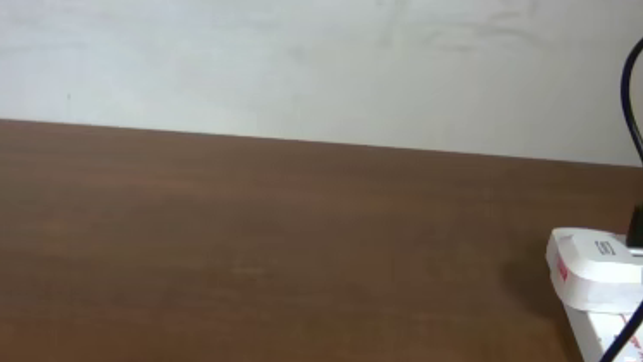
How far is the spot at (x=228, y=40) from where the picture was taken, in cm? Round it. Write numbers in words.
Sixty centimetres
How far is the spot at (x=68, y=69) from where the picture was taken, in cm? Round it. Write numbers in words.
Sixty-three centimetres
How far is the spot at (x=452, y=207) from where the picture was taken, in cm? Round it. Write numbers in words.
Fifty-two centimetres
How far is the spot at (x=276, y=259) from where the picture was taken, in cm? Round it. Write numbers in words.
Forty-three centimetres
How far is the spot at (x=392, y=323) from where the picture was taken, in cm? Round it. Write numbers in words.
Thirty-seven centimetres
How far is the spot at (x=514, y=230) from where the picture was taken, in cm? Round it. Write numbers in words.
Forty-eight centimetres
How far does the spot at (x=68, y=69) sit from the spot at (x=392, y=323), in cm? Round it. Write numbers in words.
Forty-eight centimetres
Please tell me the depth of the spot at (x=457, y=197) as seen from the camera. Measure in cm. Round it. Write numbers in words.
Fifty-three centimetres
